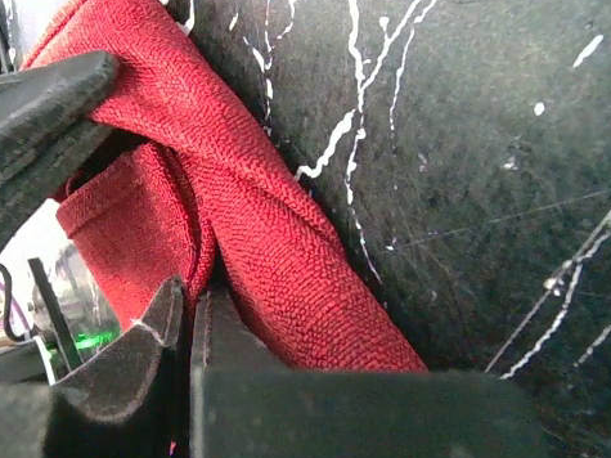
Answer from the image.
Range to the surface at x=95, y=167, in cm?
Maybe 13.8 cm.
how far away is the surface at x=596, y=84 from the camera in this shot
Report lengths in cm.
Its depth is about 6.8 cm.
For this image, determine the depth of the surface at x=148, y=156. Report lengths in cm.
The camera is 12.1 cm from the surface at x=148, y=156.
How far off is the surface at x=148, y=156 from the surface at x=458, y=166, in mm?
Best guess: 68 mm.
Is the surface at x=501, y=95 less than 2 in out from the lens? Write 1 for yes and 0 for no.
0
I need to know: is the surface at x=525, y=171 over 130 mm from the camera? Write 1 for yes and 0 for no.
0
